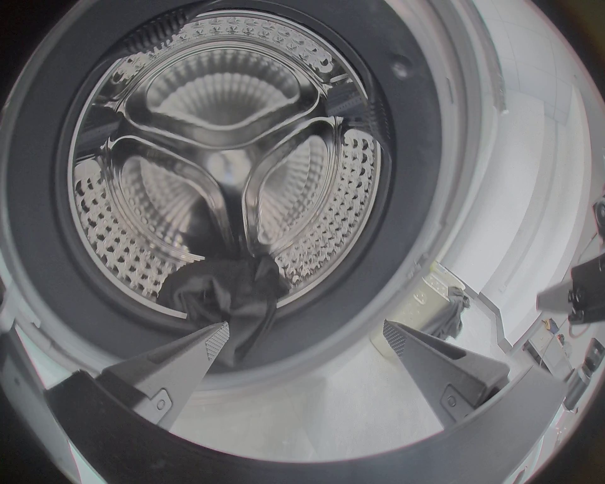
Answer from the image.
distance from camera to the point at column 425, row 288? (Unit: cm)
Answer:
The camera is 42.1 cm from the point at column 425, row 288.
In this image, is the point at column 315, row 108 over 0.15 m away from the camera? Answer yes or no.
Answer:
yes
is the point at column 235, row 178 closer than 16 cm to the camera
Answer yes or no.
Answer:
no
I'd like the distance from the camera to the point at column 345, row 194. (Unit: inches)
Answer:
Roughly 13.9 in from the viewpoint.
